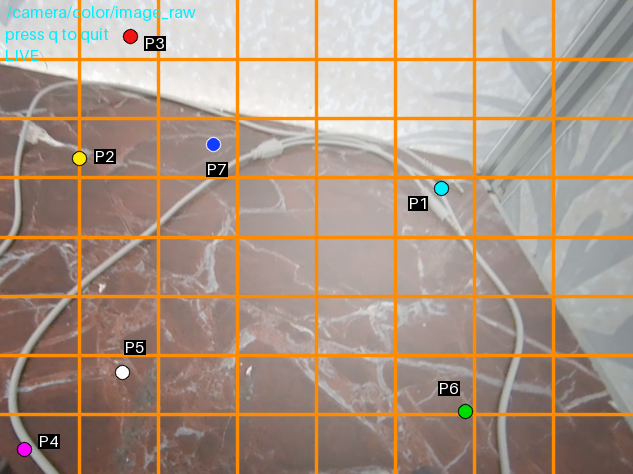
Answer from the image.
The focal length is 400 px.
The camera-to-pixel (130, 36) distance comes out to 39 cm.
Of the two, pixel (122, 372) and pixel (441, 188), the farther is pixel (441, 188).
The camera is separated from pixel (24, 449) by 15 cm.
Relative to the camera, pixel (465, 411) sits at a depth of 27 cm.
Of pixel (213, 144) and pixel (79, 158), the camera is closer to pixel (79, 158).
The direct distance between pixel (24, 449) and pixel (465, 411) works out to 25 cm.
